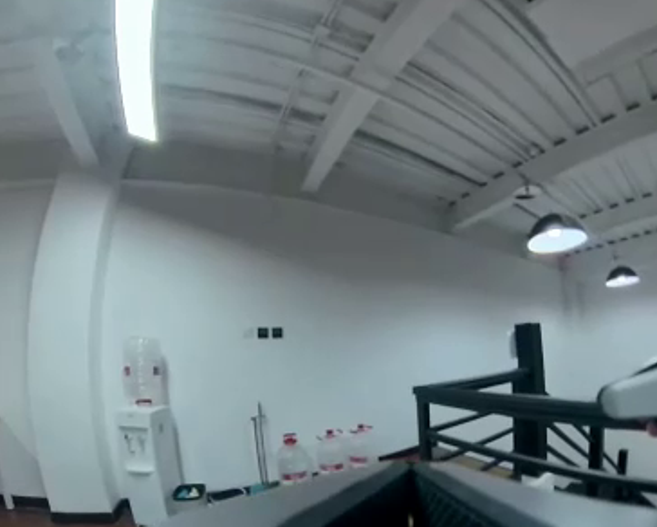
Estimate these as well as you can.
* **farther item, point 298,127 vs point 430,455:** Point 298,127.
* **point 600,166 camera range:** 2.02 m.
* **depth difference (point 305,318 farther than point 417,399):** 1.24 m.
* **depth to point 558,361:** 3.62 m.
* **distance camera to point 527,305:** 3.61 m.
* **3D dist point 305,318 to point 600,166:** 3.37 m.
